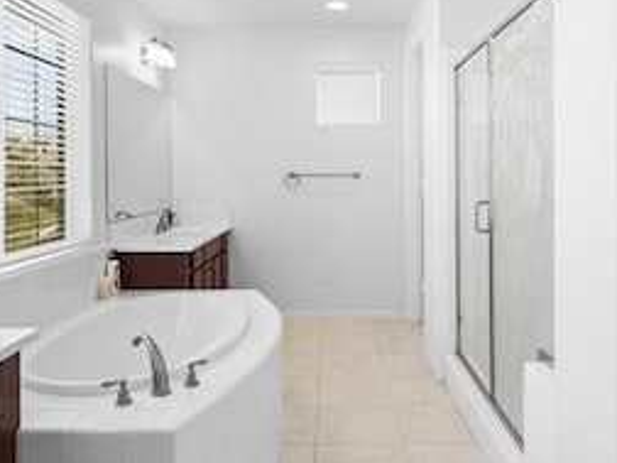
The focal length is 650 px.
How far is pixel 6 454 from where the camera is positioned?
1792mm

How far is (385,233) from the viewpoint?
5534 millimetres

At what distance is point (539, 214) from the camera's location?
7.67 feet

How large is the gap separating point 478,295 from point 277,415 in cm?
121

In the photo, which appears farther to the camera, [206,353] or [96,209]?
[96,209]

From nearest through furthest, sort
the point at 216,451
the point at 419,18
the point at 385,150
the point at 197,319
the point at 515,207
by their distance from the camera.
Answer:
the point at 216,451, the point at 515,207, the point at 197,319, the point at 419,18, the point at 385,150

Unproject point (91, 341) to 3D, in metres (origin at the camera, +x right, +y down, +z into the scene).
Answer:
(-1.04, 0.52, 3.27)

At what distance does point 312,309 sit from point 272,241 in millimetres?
666

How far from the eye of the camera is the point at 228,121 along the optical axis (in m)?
5.47

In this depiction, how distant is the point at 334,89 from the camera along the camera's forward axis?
547cm

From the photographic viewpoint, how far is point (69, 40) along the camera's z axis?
11.3ft

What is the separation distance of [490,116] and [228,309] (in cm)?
170

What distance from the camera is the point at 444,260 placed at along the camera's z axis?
3.99 metres

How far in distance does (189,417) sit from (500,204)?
64.3 inches

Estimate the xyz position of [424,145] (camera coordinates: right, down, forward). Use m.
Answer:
(0.83, -0.62, 4.58)

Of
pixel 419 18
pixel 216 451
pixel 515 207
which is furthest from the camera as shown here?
pixel 419 18

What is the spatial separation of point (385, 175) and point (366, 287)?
3.16ft

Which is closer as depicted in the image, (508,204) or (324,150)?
(508,204)

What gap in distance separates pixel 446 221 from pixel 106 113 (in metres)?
2.14

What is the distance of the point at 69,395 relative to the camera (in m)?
2.24

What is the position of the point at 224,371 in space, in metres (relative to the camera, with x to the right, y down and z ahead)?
(-0.31, 0.51, 2.54)

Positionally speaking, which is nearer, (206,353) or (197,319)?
(206,353)

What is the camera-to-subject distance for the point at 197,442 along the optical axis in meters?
2.07
